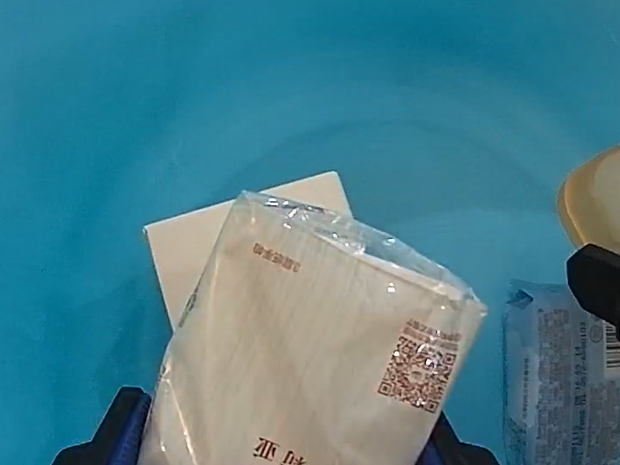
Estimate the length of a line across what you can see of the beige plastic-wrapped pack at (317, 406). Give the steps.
Actual size ~ 5.4 cm
Opposite edges: (171, 340), (419, 452)
Size in the image = sqrt((419 - 171)**2 + (452 - 340)**2) = 272 px
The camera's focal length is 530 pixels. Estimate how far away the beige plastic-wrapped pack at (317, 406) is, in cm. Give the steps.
Distance from the camera = focal length * actual size / size in the image = 530 * 5.4 / 272 = 10.5 cm
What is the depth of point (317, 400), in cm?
9.9
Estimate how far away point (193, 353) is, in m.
0.104
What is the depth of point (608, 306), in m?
0.115
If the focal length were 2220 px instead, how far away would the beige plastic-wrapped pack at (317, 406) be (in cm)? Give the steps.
Distance from the camera = focal length * actual size / size in the image = 2220 * 5.4 / 272 = 44.1 cm
